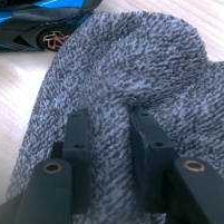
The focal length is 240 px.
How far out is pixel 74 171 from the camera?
0.07 meters

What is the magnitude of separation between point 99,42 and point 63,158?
0.168ft

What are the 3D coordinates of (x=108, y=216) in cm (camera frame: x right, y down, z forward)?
(-0.1, 3.2, 7.5)

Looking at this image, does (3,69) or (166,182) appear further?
(3,69)

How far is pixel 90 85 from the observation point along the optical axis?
0.09 metres

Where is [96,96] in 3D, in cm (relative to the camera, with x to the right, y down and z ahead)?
(-0.6, -0.6, 8.7)

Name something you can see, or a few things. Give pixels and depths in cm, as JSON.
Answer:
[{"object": "grey speckled cloth", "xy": [162, 92], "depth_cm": 8.9}]

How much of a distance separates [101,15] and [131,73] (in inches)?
1.17

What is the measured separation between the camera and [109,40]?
97 mm

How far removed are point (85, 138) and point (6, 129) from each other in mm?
72

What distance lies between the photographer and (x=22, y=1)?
12.3 centimetres

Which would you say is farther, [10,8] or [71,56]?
[10,8]

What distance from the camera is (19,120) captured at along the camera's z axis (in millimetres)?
128

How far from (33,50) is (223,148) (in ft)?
0.37

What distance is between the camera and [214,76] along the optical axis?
9.3cm

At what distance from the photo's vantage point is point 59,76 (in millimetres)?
98

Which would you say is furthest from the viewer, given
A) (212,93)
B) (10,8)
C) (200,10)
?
(200,10)

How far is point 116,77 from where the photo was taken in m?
0.09
